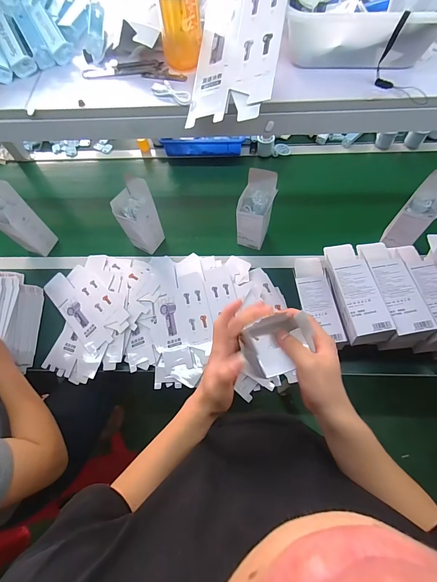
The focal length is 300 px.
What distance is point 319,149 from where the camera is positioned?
1003 millimetres

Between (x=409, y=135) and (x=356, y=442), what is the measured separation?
97.8 cm

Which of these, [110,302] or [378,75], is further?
[110,302]

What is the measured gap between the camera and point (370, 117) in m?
0.93

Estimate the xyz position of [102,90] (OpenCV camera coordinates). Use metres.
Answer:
(-0.190, -0.328, 0.493)

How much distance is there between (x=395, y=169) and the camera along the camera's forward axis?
1.03 metres

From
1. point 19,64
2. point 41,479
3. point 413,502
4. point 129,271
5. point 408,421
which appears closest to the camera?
point 413,502

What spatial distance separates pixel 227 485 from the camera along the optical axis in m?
0.33

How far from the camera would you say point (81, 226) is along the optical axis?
1.21 metres

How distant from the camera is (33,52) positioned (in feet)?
1.57

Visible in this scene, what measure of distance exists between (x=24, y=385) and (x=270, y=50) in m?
0.74

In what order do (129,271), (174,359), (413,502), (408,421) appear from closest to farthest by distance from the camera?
(413,502), (174,359), (129,271), (408,421)

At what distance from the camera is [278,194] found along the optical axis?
3.596ft

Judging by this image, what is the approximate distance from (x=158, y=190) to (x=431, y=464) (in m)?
1.88

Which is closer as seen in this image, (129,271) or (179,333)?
(179,333)

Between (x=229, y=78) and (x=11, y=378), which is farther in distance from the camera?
(x=11, y=378)

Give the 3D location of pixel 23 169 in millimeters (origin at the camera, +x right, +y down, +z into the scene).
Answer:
(-680, -426, 1054)

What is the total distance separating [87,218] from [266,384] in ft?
3.10

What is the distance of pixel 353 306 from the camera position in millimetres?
587

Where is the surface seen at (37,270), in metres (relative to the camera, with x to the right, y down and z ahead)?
(-0.535, -0.061, 0.891)

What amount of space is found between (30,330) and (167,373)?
0.40 metres

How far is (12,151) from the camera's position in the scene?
3.390ft

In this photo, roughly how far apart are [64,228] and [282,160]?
85.6 cm
